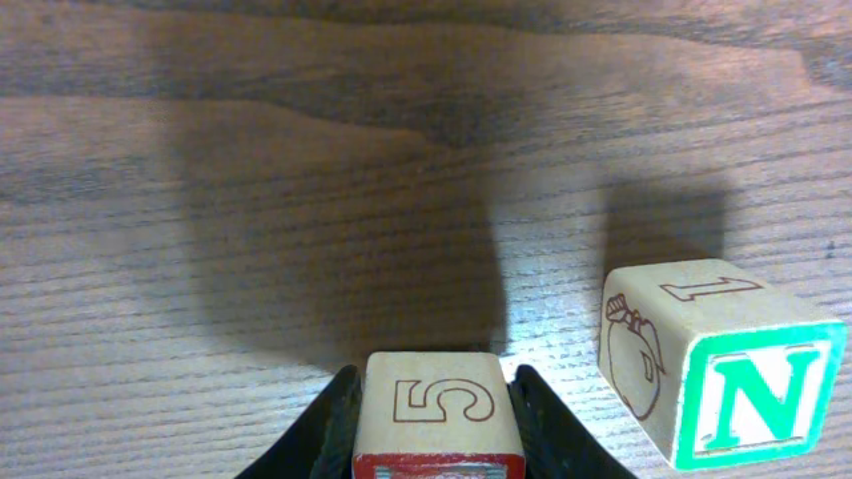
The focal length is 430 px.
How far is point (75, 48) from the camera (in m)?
0.076
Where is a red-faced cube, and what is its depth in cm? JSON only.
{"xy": [435, 423], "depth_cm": 7.6}
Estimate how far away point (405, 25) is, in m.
0.080
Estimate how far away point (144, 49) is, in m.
0.077
